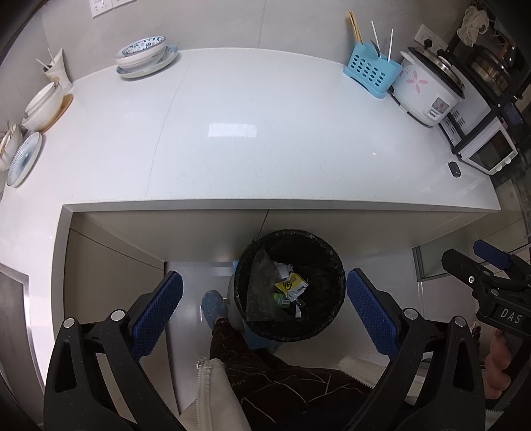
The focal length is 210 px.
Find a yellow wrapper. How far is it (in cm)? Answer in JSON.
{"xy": [291, 285], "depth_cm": 64.4}
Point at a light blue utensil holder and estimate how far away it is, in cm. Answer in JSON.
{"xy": [371, 71], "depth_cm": 42.8}
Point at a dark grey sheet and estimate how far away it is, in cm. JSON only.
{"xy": [262, 288], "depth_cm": 50.3}
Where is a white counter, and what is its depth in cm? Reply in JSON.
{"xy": [252, 132], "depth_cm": 34.6}
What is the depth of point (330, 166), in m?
0.342
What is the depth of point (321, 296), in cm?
55.5
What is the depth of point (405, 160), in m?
0.391
